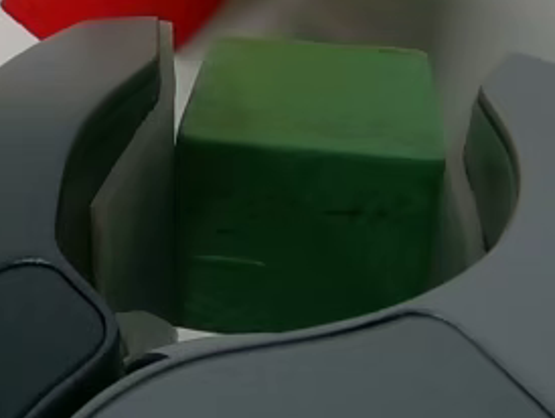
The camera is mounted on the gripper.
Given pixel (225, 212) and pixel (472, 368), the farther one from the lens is pixel (225, 212).
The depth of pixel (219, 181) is 4.4 in.
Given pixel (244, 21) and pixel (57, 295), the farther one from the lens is pixel (244, 21).
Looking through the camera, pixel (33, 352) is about 2.7 in away.
